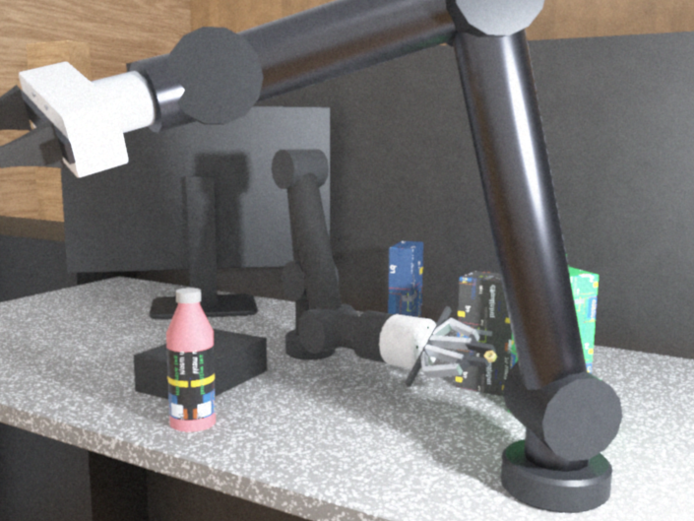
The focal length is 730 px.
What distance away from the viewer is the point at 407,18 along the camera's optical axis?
0.64 metres

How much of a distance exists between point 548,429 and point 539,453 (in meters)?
0.05

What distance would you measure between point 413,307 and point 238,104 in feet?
2.38

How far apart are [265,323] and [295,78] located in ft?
2.69

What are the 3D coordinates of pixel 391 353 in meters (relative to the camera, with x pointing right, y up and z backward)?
(0.061, -0.127, -0.994)

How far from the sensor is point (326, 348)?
1.08 meters

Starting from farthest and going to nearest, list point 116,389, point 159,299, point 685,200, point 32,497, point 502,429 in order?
point 32,497
point 159,299
point 685,200
point 116,389
point 502,429

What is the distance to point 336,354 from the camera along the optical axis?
1.23 meters

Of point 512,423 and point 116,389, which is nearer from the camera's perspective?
point 512,423

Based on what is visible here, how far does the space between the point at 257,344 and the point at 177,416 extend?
22.6 cm

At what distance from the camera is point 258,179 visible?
4.990ft

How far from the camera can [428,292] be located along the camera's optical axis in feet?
4.99

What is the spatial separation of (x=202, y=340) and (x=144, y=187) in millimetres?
672

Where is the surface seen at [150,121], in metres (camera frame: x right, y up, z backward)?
(-0.178, 0.126, -0.660)

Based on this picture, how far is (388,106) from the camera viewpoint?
4.934 feet

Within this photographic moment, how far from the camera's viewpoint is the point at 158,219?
1.49 m

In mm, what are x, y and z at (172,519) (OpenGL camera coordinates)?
(-486, -723, -2015)

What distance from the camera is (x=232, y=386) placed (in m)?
1.06

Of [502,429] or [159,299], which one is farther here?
[159,299]

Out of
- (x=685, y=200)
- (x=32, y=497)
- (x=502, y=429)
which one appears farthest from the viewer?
(x=32, y=497)

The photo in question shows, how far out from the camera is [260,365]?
1.12 m

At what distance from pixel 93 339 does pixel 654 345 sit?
1.01 metres

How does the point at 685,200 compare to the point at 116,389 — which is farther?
the point at 685,200
